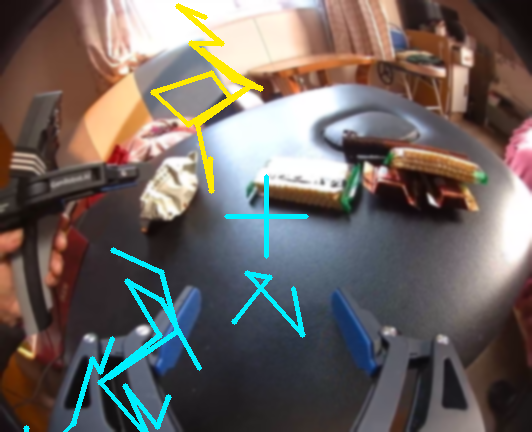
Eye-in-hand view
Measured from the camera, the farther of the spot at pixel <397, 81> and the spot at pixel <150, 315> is the spot at pixel <397, 81>.
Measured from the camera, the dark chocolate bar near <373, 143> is 7.2 inches away.
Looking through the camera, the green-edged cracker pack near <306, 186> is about 6.9 inches away.
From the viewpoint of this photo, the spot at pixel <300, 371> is 4.1 inches away.
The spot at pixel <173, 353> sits 2.7 inches from the camera.
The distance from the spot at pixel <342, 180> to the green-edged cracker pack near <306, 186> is 1.3 inches.
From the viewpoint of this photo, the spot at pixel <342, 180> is 6.5 inches away.
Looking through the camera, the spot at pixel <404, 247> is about 5.2 inches away.
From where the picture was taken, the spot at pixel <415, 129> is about 8.5 inches away.
